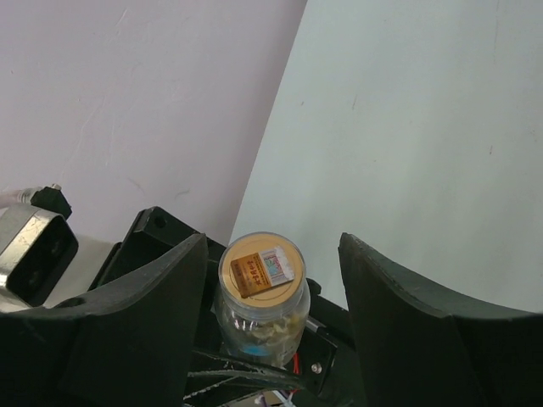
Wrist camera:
Am I, at my fingertips, closer than 40 millimetres to the label at pixel (259, 271)? Write 1 for yes and 0 for no. 1
